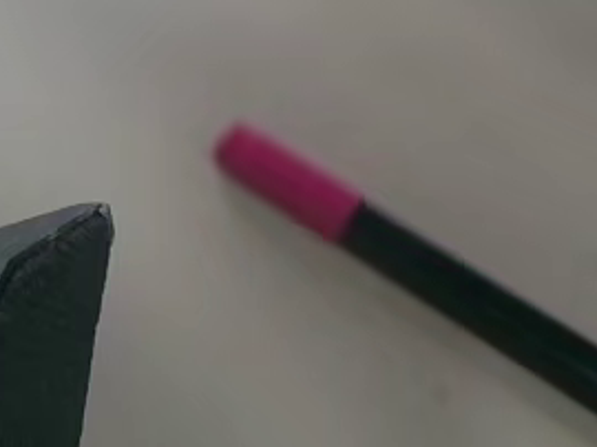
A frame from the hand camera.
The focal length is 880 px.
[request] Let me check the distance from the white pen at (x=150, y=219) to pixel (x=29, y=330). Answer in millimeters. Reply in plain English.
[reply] I can't answer that: there isn't a white pen in the photo.
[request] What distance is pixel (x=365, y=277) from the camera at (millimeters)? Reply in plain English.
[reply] It's roughly 170 millimetres from the lens.
